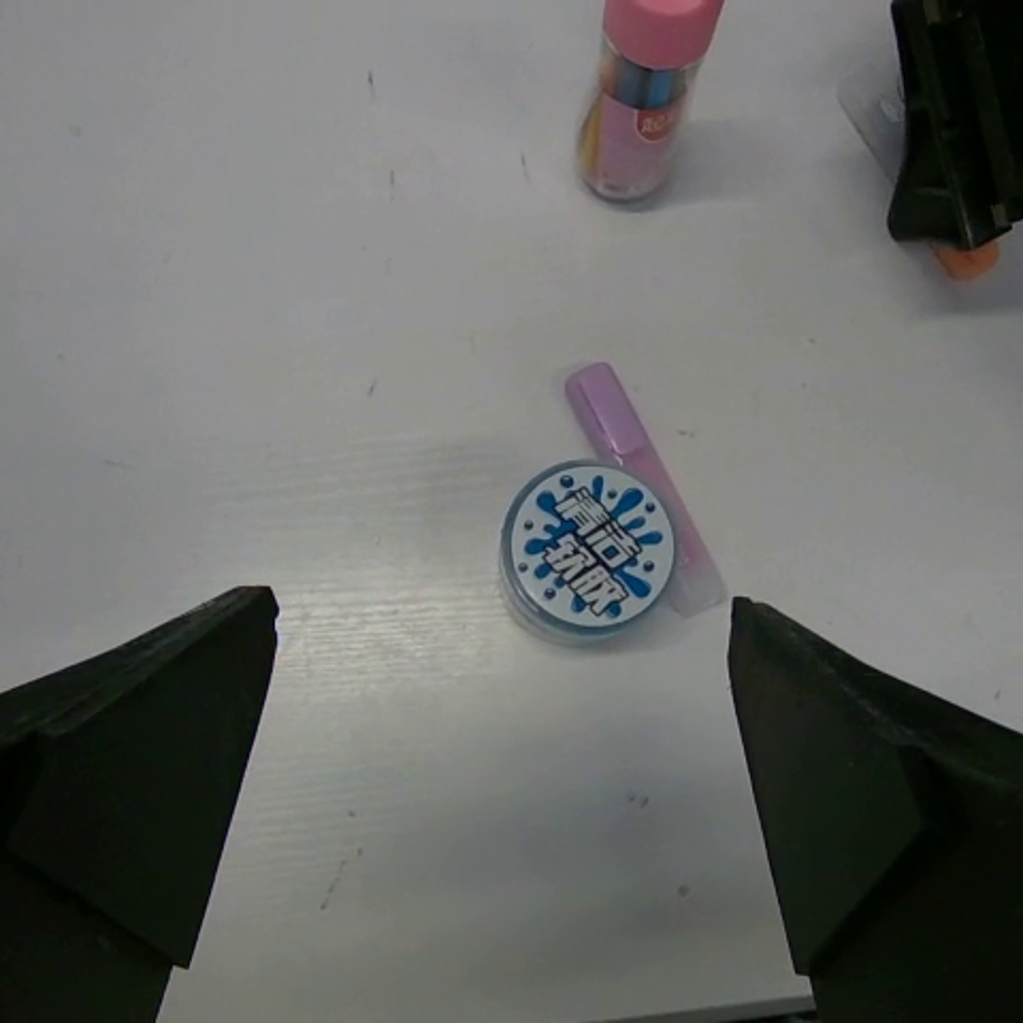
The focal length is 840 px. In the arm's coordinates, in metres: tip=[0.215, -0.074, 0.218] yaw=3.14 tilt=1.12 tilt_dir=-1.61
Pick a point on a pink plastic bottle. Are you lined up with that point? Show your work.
Pink plastic bottle: pixel (655, 43)
Where the gripper would land if it went straight down: (484, 673)
Gap right in the picture ≈ 0.057 m
Gap up in the picture ≈ 0.219 m
Picture right, in the arm's axes = (cos(yaw), sin(yaw)) = (cos(3.14), sin(3.14)) = (-1.000, 0.002)
Picture up, in the arm's axes = (-sin(yaw), cos(yaw)) = (-0.002, -1.000)
Move = gap right × picture right + gap up × picture up = 0.057 × (-1.000, 0.002) + 0.219 × (-0.002, -1.000) = (-0.057, -0.219) m
Goal = tip + move = (0.215, -0.074) + (-0.057, -0.219) = (0.158, -0.293) m
Distance to move = √((-0.057)² + (-0.219)²) = 0.226 m
Lined up (within 0.02 m)? 0.226 ≥ 0.02, so no
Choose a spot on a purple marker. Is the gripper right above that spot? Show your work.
Purple marker: pixel (604, 410)
Where the gripper would land if it went straight down: (484, 673)
Gap right in the picture ≈ 0.050 m
Gap up in the picture ≈ 0.111 m
Picture right, in the arm's axes = (cos(yaw), sin(yaw)) = (cos(3.14), sin(3.14)) = (-1.000, 0.002)
Picture up, in the arm's axes = (-sin(yaw), cos(yaw)) = (-0.002, -1.000)
Move = gap right × picture right + gap up × picture up = 0.050 × (-1.000, 0.002) + 0.111 × (-0.002, -1.000) = (-0.050, -0.111) m
Goal = tip + move = (0.215, -0.074) + (-0.050, -0.111) = (0.165, -0.185) m
Distance to move = √((-0.050)² + (-0.111)²) = 0.122 m
Lined up (within 0.02 m)? 0.122 ≥ 0.02, so no
